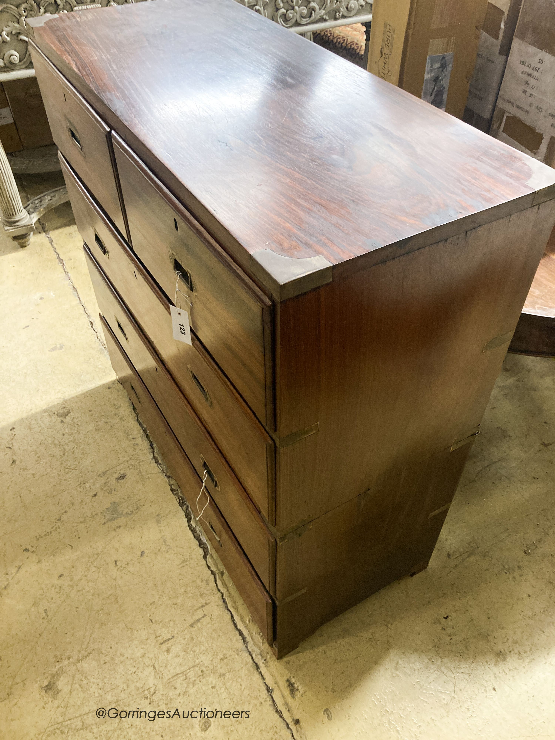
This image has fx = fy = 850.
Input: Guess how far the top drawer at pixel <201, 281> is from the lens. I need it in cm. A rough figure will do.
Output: 136 centimeters.
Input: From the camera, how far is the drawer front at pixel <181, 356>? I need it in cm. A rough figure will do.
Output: 160 centimeters.
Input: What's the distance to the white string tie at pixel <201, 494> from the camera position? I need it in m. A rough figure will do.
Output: 1.87 meters.
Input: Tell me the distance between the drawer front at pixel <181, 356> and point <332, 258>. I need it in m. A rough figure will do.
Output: 0.50 meters.
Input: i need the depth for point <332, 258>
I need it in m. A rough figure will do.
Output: 1.19 meters.
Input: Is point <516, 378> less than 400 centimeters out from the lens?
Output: Yes.
